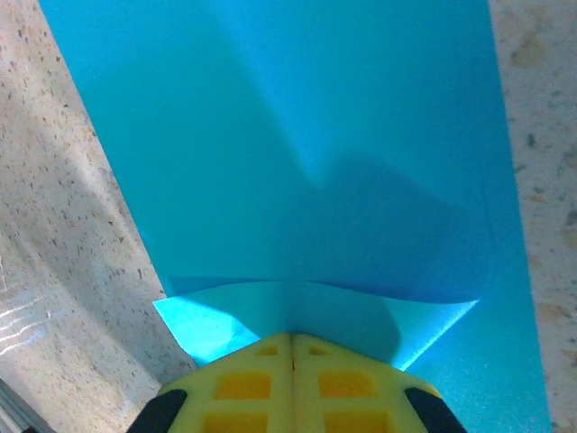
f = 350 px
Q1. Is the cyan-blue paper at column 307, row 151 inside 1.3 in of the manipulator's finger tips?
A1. no

